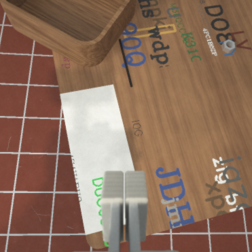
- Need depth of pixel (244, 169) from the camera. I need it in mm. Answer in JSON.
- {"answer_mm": 325}
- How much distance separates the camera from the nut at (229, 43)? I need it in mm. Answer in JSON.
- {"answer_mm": 379}
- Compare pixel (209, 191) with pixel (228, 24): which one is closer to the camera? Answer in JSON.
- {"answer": "pixel (209, 191)"}
